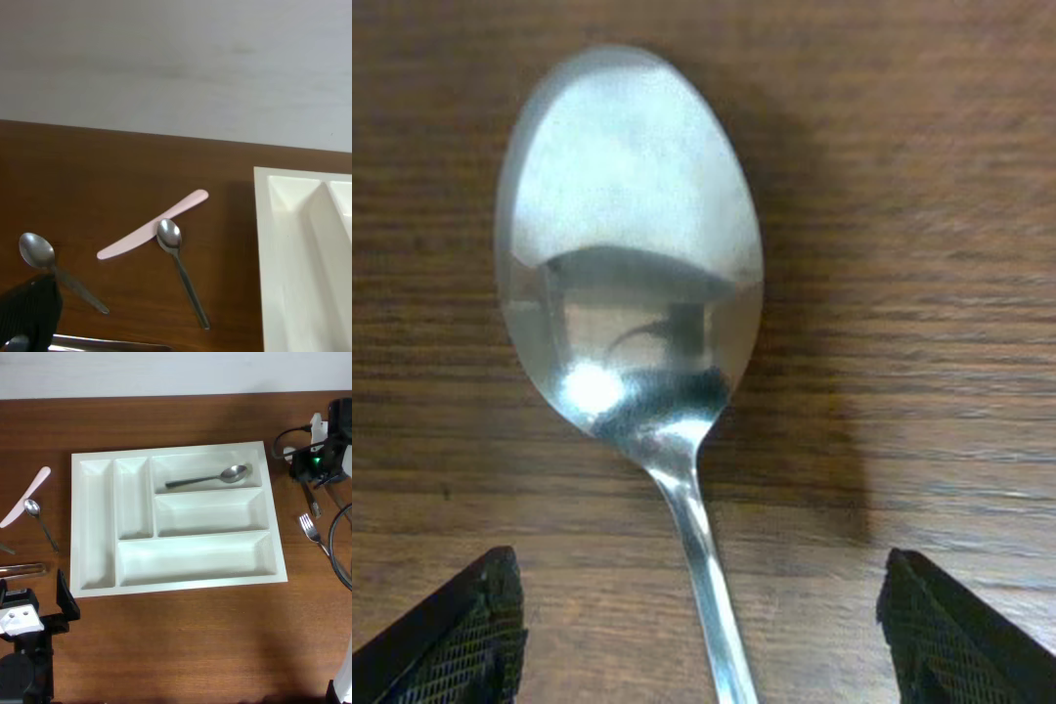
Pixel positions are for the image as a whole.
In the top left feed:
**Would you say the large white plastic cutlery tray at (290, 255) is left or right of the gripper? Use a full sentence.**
To center on the large white plastic cutlery tray at (290, 255), the arm must translate right.

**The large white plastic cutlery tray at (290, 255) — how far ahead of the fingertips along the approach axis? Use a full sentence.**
For the fingertips to be even with the large white plastic cutlery tray at (290, 255), the arm must advance 21.1 cm.

